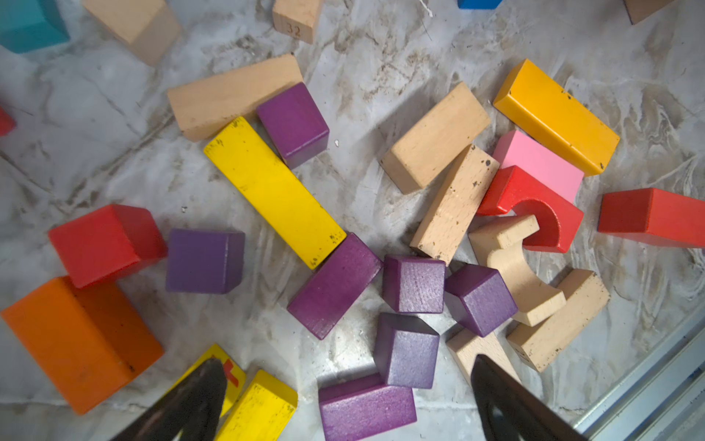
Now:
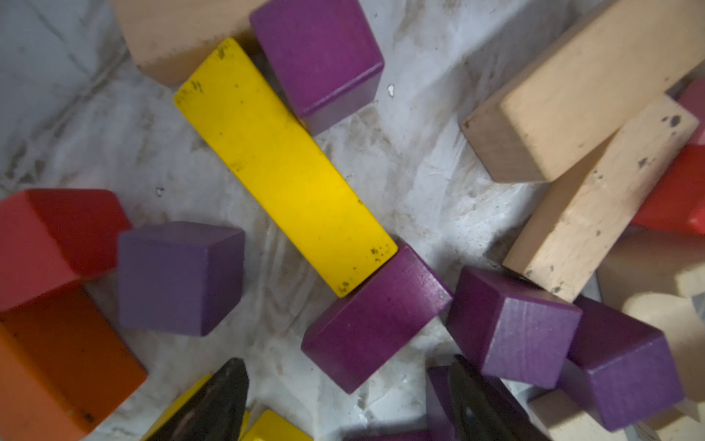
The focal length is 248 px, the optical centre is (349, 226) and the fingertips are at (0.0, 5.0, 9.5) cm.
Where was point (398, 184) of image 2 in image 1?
[345, 198]
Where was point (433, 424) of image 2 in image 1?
[380, 365]
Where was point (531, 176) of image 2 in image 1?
[415, 187]
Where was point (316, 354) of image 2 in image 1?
[297, 311]
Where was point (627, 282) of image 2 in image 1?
[483, 249]
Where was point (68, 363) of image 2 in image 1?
[114, 332]
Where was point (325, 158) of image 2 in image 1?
[299, 182]
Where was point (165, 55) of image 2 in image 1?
[200, 125]
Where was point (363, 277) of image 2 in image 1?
[326, 254]
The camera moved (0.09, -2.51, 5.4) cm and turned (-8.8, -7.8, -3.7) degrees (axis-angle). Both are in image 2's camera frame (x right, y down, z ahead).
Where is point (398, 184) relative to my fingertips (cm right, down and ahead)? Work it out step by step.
Match in image 1: (345, 198)
Lens distortion: small
With the camera's turn undone = (345, 198) rotated by (8.8, 7.8, 3.7) degrees = (383, 159)
Shift in y = 159 − 184 = -25 px
Pixels from centre = 159 − 226 = -67 px
Depth = (focal length × move down − pixels from centre × move ahead) ÷ shift = (248 × (-2.51) − (-67) × 5.4) ÷ (-25) = (-622.48 − (-361.8)) ÷ (-25) = -260.68 ÷ (-25) = 10.4 cm
Right of the camera = (x − centre x) × depth ÷ focal length = (398 − 349) × 10.4 ÷ 248 = 2.1 cm
Down from the camera = (y − centre y) × depth ÷ focal length = (184 − 226) × 10.4 ÷ 248 = -1.8 cm
Offset = (right, down, depth) − fingertips = (2.1, -1.8, 10.4) − (0.0, 5.0, 9.5) = (2.1, -6.8, 0.9) cm
Between the fingers? no
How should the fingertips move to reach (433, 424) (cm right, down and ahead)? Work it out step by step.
Match in image 1: (380, 365)
Lens distortion: small
With the camera's turn undone = (380, 365) rotated by (8.8, 7.8, 3.7) degrees = (404, 324)
Shift in y = 324 − 424 = -100 px
Pixels from centre = 324 − 226 = 98 px
Depth = (focal length × move down − pixels from centre × move ahead) ÷ shift = (248 × (-2.51) − 98 × 5.4) ÷ (-100) = (-622.48 − 529.2) ÷ (-100) = -1151.68 ÷ (-100) = 11.5 cm
Right of the camera ≈ 3.9 cm
Down from the camera ≈ 8.6 cm
Offset = (right, down, depth) − fingertips = (3.9, 8.6, 11.5) − (0.0, 5.0, 9.5) = (3.9, 3.6, 2.0) cm
Between the fingers? no
